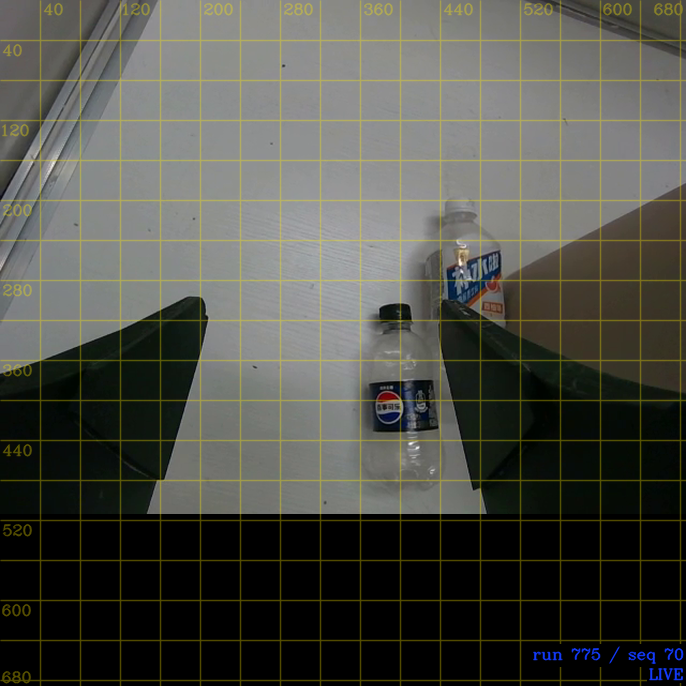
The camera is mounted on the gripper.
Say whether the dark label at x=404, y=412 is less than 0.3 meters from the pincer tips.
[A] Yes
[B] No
A
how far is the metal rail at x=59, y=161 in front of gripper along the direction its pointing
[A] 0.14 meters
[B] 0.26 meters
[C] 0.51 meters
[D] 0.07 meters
B
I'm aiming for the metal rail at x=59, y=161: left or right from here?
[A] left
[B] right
A
